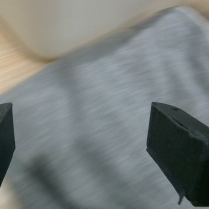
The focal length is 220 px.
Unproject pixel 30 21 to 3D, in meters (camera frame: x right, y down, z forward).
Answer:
(-0.058, -0.066, 0.164)

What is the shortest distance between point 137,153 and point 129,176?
0.068 ft

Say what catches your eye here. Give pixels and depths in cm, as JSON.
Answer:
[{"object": "tub", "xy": [78, 11], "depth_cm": 16.3}, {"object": "cloth", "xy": [113, 96], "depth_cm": 20.6}]

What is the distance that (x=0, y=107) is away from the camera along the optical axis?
8.9 cm

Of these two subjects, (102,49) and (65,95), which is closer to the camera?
(65,95)

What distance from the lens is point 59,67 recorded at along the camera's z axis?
205mm

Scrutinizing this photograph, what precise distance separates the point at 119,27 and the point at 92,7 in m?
0.07

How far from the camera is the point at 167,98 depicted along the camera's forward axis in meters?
0.23

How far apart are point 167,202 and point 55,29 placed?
0.512 ft

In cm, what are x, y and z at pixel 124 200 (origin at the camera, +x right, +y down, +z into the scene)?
(1.3, 6.8, 15.9)

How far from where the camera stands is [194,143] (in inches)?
3.05

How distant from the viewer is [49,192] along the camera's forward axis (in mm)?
144

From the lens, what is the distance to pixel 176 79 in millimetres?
243

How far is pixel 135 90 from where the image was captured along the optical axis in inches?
8.59

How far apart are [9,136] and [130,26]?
0.664 feet

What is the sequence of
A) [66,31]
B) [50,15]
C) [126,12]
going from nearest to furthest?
1. [50,15]
2. [66,31]
3. [126,12]

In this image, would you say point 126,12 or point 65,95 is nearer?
point 65,95

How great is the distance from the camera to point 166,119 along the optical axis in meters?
0.09
